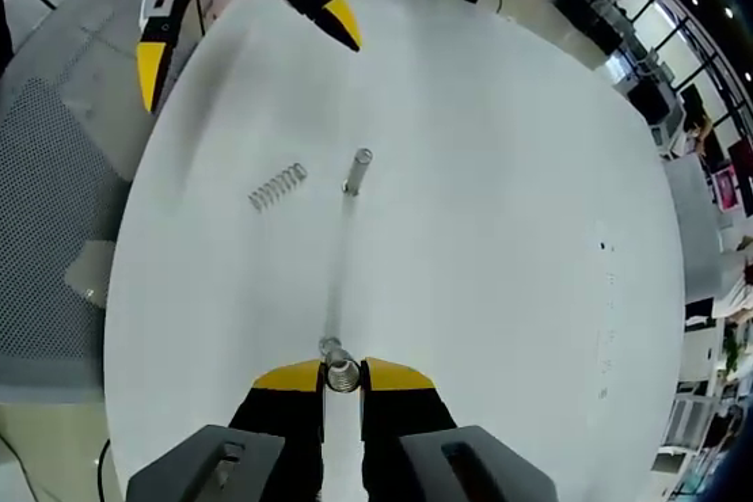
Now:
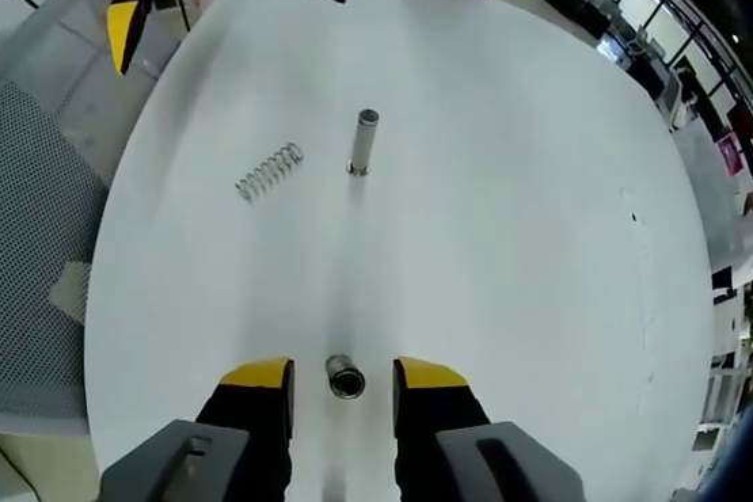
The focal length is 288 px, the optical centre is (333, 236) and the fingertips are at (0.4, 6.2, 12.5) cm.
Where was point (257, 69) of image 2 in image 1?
[269, 86]
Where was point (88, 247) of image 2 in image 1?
[107, 239]
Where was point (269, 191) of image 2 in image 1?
[276, 203]
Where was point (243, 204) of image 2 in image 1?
[253, 212]
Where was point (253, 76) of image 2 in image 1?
[266, 95]
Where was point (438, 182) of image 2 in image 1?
[421, 204]
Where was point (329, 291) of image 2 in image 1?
[321, 296]
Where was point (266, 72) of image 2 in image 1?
[278, 89]
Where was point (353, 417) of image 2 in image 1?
[328, 413]
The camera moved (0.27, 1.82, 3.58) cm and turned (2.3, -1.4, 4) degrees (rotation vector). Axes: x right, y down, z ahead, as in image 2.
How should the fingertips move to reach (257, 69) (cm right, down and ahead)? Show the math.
Match in image 1: (269, 86)
Lens distortion: too large to triangulate
Depth ≈ 23.8 cm
Right of the camera ≈ -7.4 cm
Down from the camera ≈ -16.1 cm
Offset = (right, down, depth) - fingertips = (-7.4, -16.1, 23.8) - (0.4, 6.2, 12.5) = (-7.8, -22.3, 11.3) cm
Would the fingertips close on that exact spot? no
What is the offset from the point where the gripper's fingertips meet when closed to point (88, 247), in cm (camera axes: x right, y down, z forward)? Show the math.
Match in image 1: (107, 239)
Lens distortion: too large to triangulate
Depth ≈ 19.3 cm
Right of the camera ≈ -22.5 cm
Down from the camera ≈ 1.1 cm
Offset = (right, down, depth) - fingertips = (-22.5, 1.1, 19.3) - (0.4, 6.2, 12.5) = (-22.9, -5.1, 6.8) cm
Would the fingertips close on that exact spot? no
